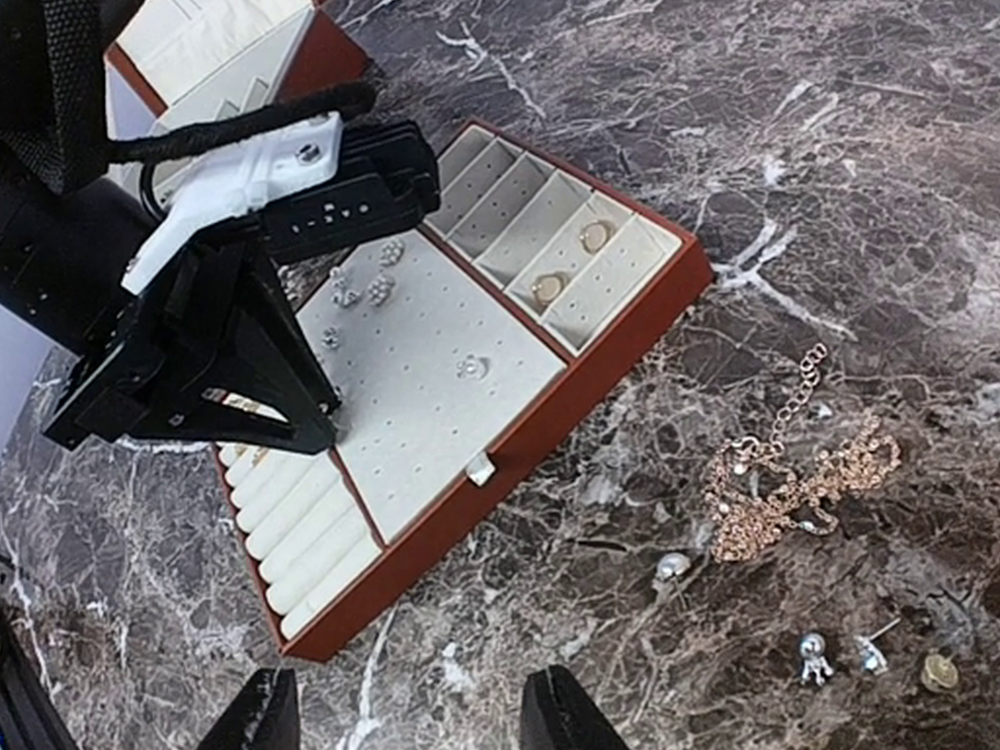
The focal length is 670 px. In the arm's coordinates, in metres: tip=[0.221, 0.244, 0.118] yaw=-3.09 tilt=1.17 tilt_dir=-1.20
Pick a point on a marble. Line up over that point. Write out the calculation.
Marble: pixel (809, 73)
Spot straight below the gripper: (641, 718)
Error right in the picture ≈ 0.129 m
Error up in the picture ≈ 0.216 m
Picture right, in the arm's axes = (cos(yaw), sin(yaw)) = (cos(-3.09), sin(-3.09)) = (-0.999, -0.052)
Picture up, in the arm's axes = (-sin(yaw), cos(yaw)) = (0.052, -0.999)
Move = error right × picture right + error up × picture up = 0.129 × (-0.999, -0.052) + 0.216 × (0.052, -0.999) = (-0.118, -0.222) m
New position = tip + move = (0.221, 0.244) + (-0.118, -0.222) = (0.103, 0.022) m
Distance to move = √((-0.118)² + (-0.222)²) = 0.251 m
Lined up to begin with (within 0.02 m)? 0.251 ≥ 0.02, so no
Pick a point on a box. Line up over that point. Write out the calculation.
Box: pixel (532, 290)
Spot straight below the gripper: (641, 718)
Error right in the picture ≈ -0.012 m
Error up in the picture ≈ 0.155 m
Picture right, in the arm's axes = (cos(yaw), sin(yaw)) = (cos(-3.09), sin(-3.09)) = (-0.999, -0.052)
Picture up, in the arm's axes = (-sin(yaw), cos(yaw)) = (0.052, -0.999)
Move = error right × picture right + error up × picture up = -0.012 × (-0.999, -0.052) + 0.155 × (0.052, -0.999) = (0.020, -0.154) m
New position = tip + move = (0.221, 0.244) + (0.020, -0.154) = (0.241, 0.090) m
Distance to move = √(0.020² + (-0.154)²) = 0.155 m
Lined up to begin with (within 0.02 m)? 0.155 ≥ 0.02, so no
